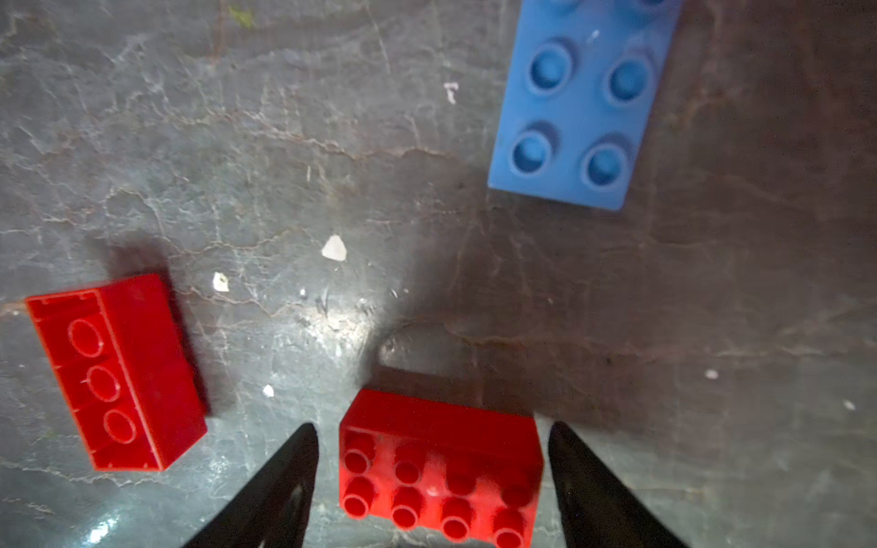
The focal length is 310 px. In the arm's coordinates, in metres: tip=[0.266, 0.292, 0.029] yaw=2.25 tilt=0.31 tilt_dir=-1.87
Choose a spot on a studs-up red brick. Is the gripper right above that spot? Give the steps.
Studs-up red brick: at (441, 469)
Going straight down, the gripper lands at: (435, 443)
Gap right in the image ≈ 0.003 m
Gap up in the image ≈ -0.006 m
Image right, in the arm's axes = (cos(yaw), sin(yaw)) = (cos(2.25), sin(2.25)) = (-0.628, 0.778)
Image up, in the arm's axes = (-sin(yaw), cos(yaw)) = (-0.778, -0.628)
Move = gap right × image right + gap up × image up = 0.003 × (-0.628, 0.778) + (-0.006) × (-0.778, -0.628) = (0.003, 0.006) m
New position = tip + move = (0.266, 0.292) + (0.003, 0.006) = (0.269, 0.298) m
Length of the move = √(0.003² + 0.006²) = 0.007 m
Lined up (within 0.02 m)? 0.007 < 0.02, so yes
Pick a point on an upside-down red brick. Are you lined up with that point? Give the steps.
Upside-down red brick: at (118, 375)
Going straight down, the gripper lands at: (435, 443)
Gap right in the image ≈ -0.110 m
Gap up in the image ≈ 0.013 m
Image right, in the arm's axes = (cos(yaw), sin(yaw)) = (cos(2.25), sin(2.25)) = (-0.628, 0.778)
Image up, in the arm's axes = (-sin(yaw), cos(yaw)) = (-0.778, -0.628)
Move = gap right × image right + gap up × image up = -0.110 × (-0.628, 0.778) + 0.013 × (-0.778, -0.628) = (0.059, -0.094) m
New position = tip + move = (0.266, 0.292) + (0.059, -0.094) = (0.325, 0.198) m
Length of the move = √(0.059² + (-0.094)²) = 0.111 m
Lined up (within 0.02 m)? 0.111 ≥ 0.02, so no
